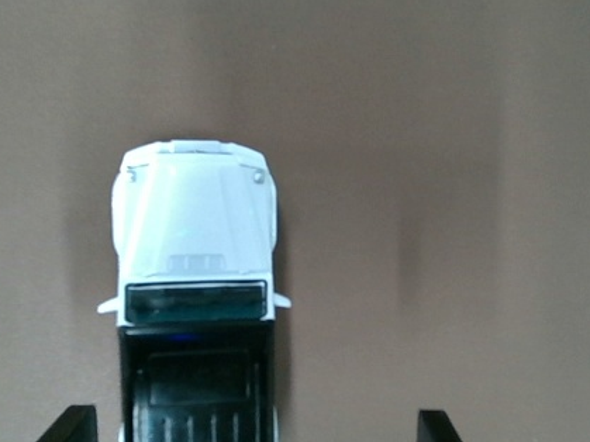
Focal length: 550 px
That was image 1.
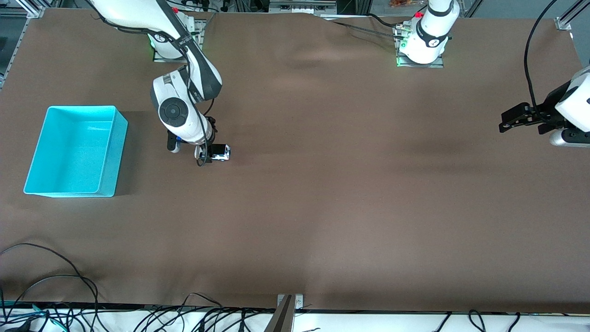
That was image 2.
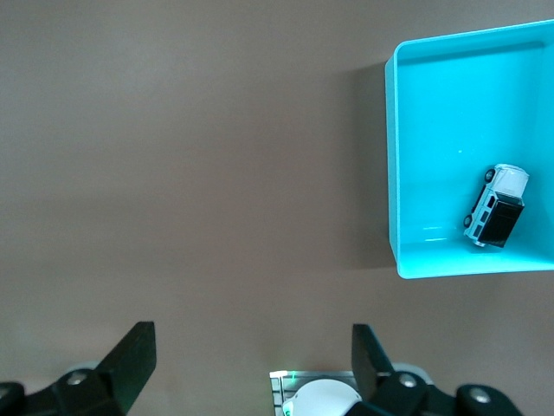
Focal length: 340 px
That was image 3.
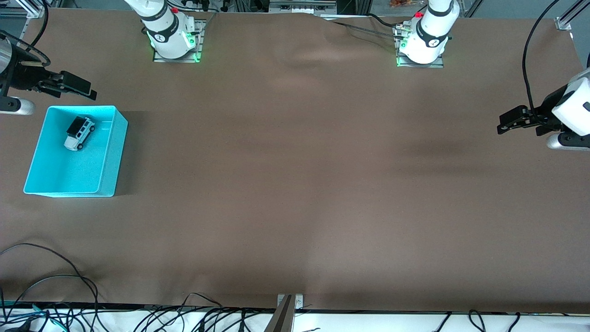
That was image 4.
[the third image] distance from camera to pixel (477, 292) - 600 mm
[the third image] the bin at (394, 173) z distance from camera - 479 mm
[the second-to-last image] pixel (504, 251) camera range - 526 mm
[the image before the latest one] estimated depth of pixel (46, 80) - 551 mm
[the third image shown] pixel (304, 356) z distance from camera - 674 mm
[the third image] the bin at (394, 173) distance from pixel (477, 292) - 304 mm
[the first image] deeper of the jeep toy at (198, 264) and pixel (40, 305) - pixel (40, 305)
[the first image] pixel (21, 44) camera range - 183 mm
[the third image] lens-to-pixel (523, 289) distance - 589 mm
